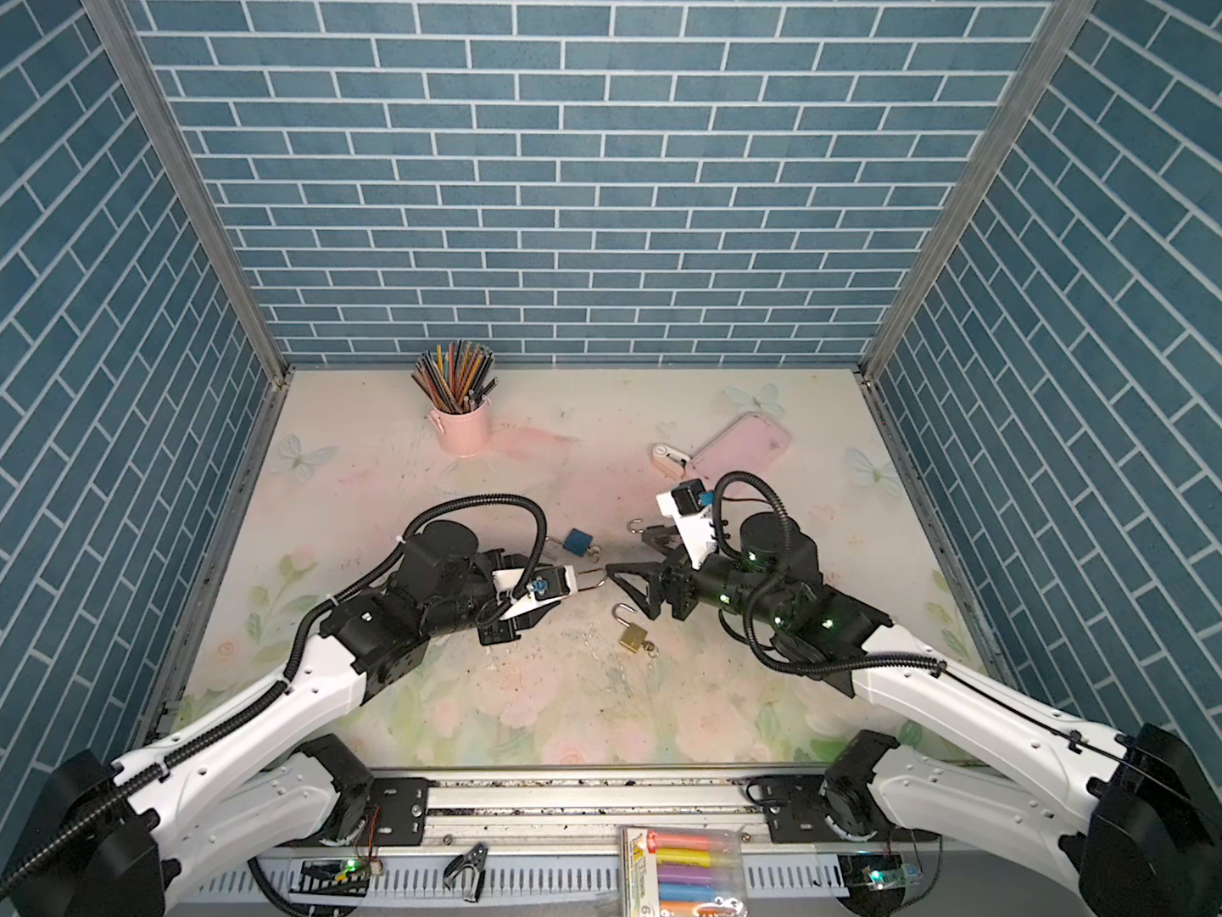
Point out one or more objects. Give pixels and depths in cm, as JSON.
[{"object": "pink pencil cup", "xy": [466, 435], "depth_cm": 105.6}, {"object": "white small device", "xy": [661, 450], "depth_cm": 107.8}, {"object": "black metal clip", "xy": [479, 851], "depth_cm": 71.7}, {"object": "large brass padlock", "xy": [633, 635], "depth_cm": 88.6}]
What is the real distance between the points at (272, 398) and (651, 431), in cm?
75.0
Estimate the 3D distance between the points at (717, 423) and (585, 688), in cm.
53.8
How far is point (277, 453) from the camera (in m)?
1.11
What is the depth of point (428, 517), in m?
0.59
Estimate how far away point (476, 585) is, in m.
0.67
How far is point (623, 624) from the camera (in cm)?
90.4
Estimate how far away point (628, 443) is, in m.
1.11
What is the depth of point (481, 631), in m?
0.72
